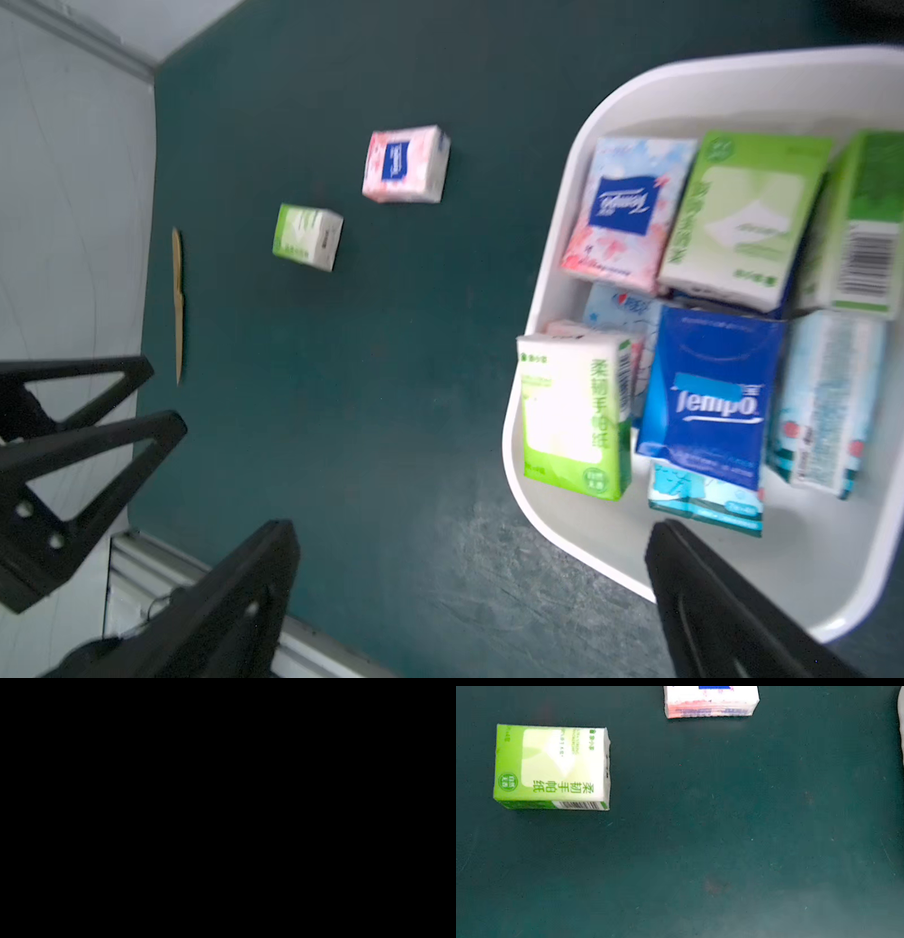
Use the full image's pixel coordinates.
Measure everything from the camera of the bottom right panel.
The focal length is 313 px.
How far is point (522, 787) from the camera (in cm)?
21.1
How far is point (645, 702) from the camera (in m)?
0.259
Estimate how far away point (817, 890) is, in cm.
26.3
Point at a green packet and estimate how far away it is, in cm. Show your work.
Position in the image: (551, 767)
Edge pixels: (495, 766), (609, 770)
Size in the image = sqrt((609 - 495)^2 + (770 - 766)^2) = 114 px
Real size: about 7.4 cm
Distance from the camera = focal length * real size / size in the image = 313 * 7.4 / 114 = 20.3 cm
